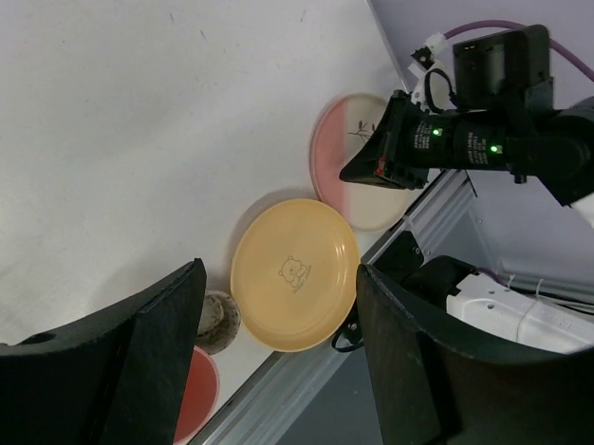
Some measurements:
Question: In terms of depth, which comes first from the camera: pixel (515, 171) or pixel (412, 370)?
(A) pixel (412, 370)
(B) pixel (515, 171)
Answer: A

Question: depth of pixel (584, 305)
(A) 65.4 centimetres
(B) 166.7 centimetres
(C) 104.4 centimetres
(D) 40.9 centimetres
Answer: A

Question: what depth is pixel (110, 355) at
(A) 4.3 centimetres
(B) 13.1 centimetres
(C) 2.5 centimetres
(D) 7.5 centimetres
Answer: D

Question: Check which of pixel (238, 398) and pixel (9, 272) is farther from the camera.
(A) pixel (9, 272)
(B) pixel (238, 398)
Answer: B

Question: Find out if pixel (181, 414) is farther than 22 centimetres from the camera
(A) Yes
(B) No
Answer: A

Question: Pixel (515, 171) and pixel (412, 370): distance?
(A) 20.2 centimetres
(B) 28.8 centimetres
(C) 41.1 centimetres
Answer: B

